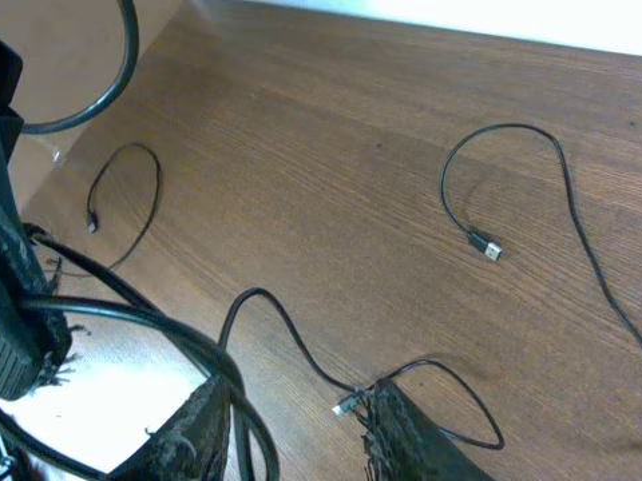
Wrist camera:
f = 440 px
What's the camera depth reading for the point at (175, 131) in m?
It's about 0.692 metres away.

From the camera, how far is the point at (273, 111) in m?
It's 0.604 metres away.

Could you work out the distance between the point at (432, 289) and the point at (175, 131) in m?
roughly 0.497 metres

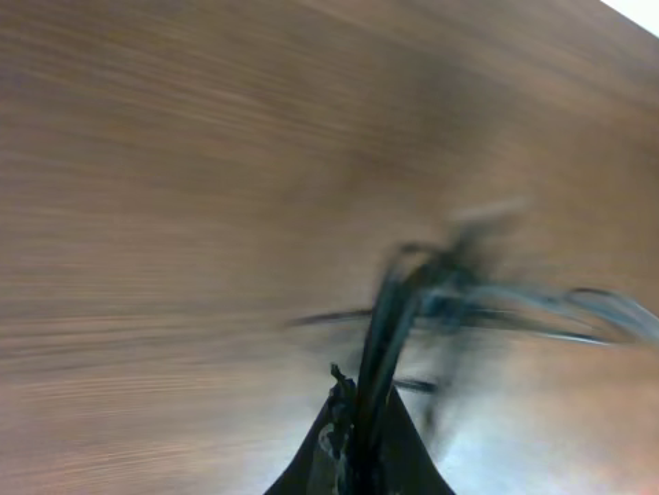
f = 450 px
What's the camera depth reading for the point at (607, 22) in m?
It's about 0.530 metres away.

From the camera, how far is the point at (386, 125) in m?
It's 0.388 metres away.

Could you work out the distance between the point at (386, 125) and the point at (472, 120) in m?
roughly 0.105 metres

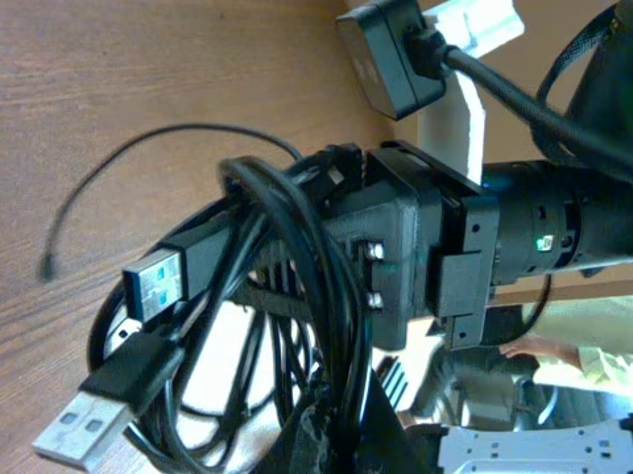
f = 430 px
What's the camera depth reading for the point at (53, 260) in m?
It's about 0.365 metres away.

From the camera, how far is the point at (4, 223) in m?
It's 0.344 metres away.

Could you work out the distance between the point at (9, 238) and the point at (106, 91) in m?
roughly 0.171 metres

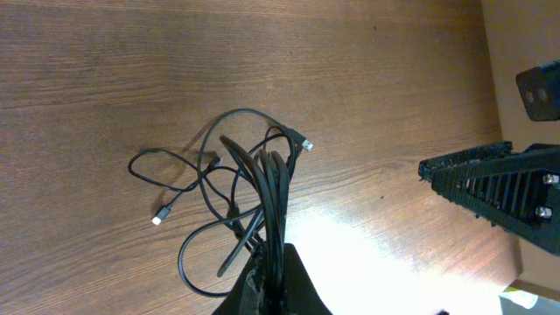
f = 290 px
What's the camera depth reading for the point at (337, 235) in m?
It's about 0.453 metres away.

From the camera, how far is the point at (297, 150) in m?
It's 0.421 metres away.

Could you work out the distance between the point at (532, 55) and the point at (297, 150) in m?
roughly 0.657 metres

